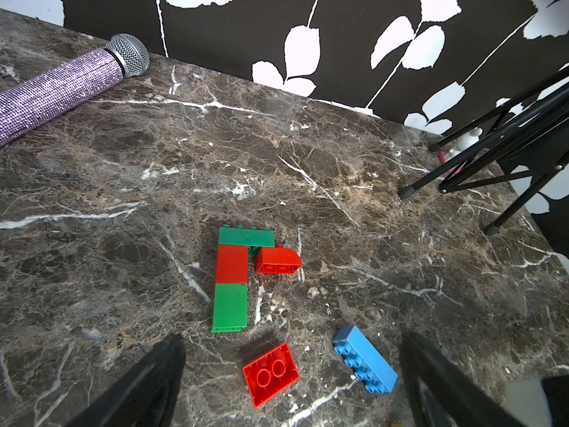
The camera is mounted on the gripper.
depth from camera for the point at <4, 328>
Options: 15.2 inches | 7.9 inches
7.9 inches
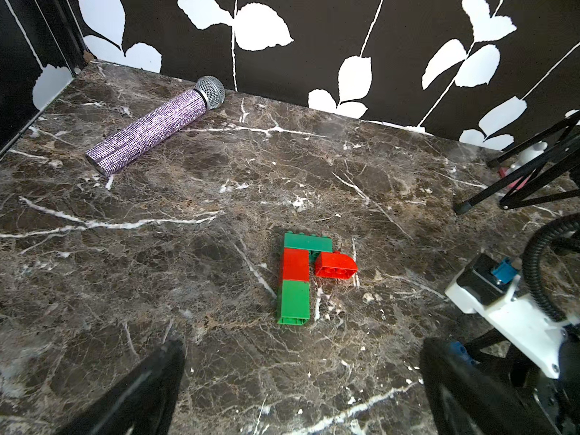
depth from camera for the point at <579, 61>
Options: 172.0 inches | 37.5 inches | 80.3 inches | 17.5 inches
17.5 inches
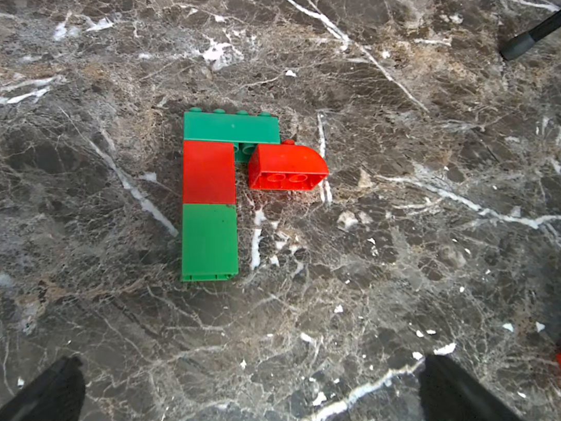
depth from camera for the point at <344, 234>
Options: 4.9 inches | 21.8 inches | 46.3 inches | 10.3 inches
10.3 inches
